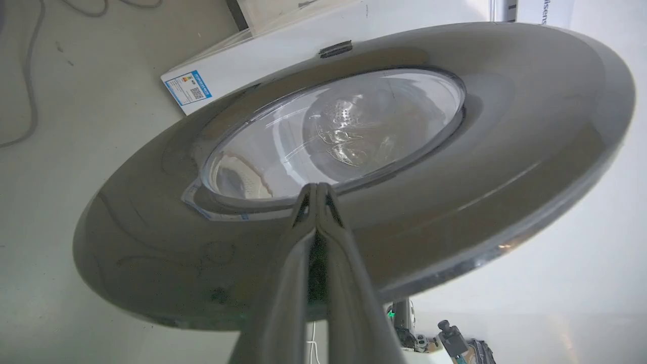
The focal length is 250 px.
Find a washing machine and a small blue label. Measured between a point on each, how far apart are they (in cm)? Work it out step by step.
Washing machine: at (303, 46), depth ≈ 48.3 cm
Small blue label: at (187, 88), depth ≈ 61.9 cm
Gap across the image ≈ 30.7 cm
Depth gap = 61.9 − 48.3 = 13.6 cm
Total distance = √(gap across the image² + depth gap²) = √(30.7² + 13.6²) = 33.6 cm
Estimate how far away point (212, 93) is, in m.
0.608
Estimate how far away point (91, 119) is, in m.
0.465
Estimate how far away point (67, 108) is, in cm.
42.9
